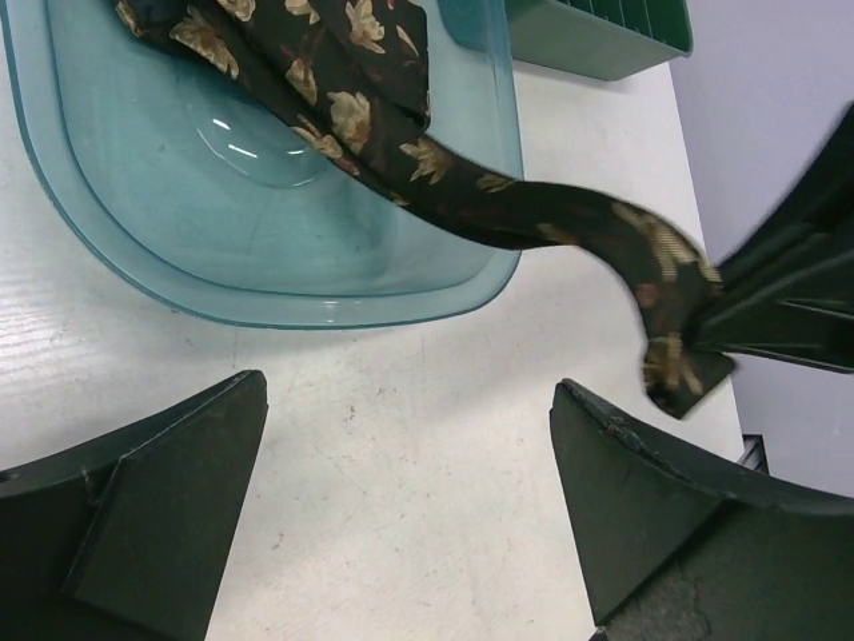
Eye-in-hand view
the depth move for the green tray seen at (594, 39) to reach the fabric seen at (336, 67), relative to the camera, is closer
Direction to move the gripper sideways, away from the fabric seen at (336, 67): right.
Horizontal move in the image needed to bring the fabric seen at (336, 67) to the green tray seen at (594, 39): right.
